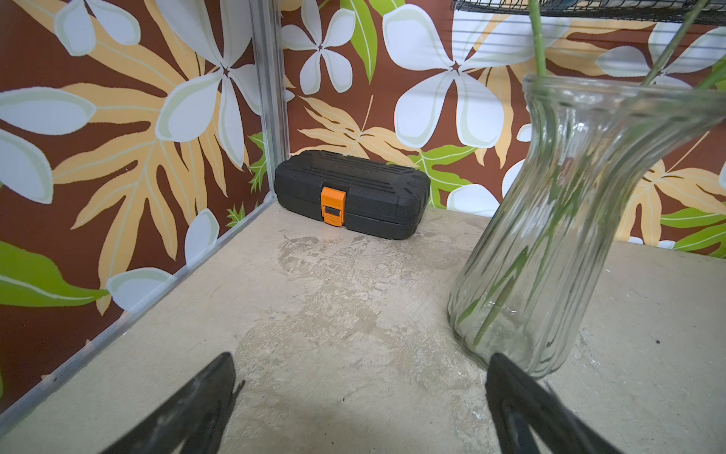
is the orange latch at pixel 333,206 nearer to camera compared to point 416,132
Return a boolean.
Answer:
true
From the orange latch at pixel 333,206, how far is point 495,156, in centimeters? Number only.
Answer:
30.6
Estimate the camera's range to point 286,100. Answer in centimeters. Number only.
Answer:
49.5
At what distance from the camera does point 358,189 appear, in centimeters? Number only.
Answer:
36.3
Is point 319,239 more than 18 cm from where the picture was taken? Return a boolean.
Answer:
true
